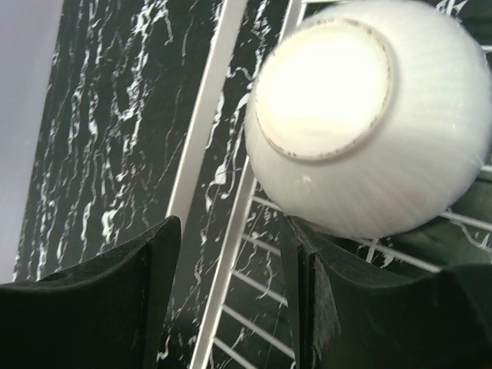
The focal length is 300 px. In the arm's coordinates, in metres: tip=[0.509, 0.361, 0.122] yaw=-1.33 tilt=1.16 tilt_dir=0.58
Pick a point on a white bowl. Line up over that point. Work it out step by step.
White bowl: pixel (367, 126)
Spot straight below the gripper: (310, 226)
Gap right in the picture ≈ 0.069 m
Gap up in the picture ≈ 0.031 m
Picture right, in the arm's axes = (cos(yaw), sin(yaw)) = (cos(-1.33), sin(-1.33)) = (0.238, -0.971)
Picture up, in the arm's axes = (-sin(yaw), cos(yaw)) = (0.971, 0.238)
Move = gap right × picture right + gap up × picture up = 0.069 × (0.238, -0.971) + 0.031 × (0.971, 0.238) = (0.047, -0.060) m
Goal = tip + move = (0.509, 0.361) + (0.047, -0.060) = (0.556, 0.301) m
Length of the move = √(0.047² + (-0.060)²) = 0.076 m
Lined up already (within 0.02 m)? 0.076 ≥ 0.02, so no
